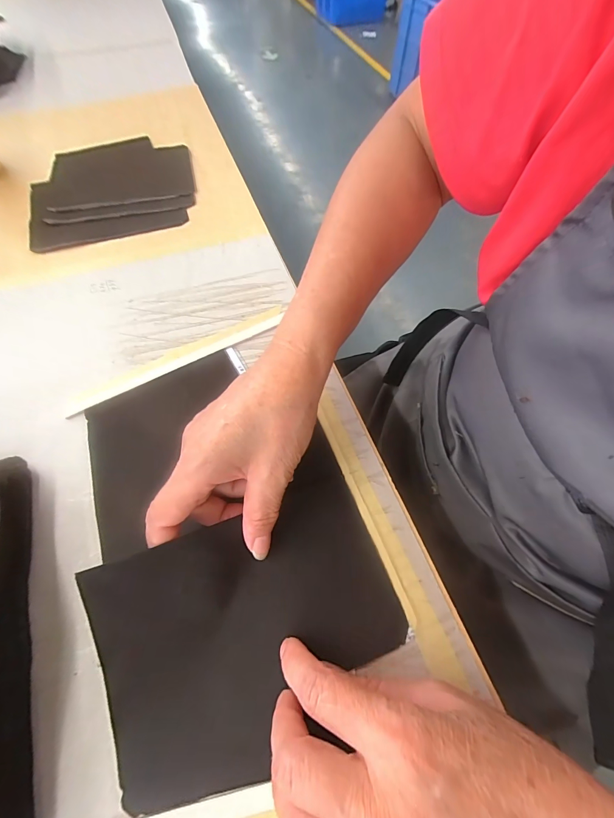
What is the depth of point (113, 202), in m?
0.431
